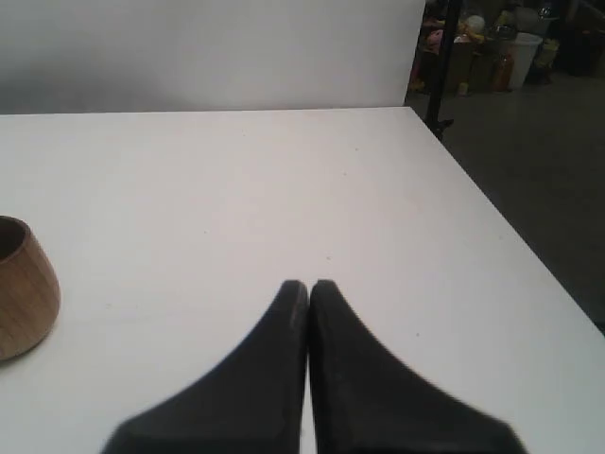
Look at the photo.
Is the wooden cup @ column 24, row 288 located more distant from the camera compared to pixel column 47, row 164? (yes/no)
no

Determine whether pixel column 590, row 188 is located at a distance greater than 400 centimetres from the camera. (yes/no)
no

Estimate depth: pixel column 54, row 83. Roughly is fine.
68 centimetres

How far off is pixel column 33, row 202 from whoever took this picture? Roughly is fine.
47 centimetres

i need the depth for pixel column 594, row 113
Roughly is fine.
302 centimetres

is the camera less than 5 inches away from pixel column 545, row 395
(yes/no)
no

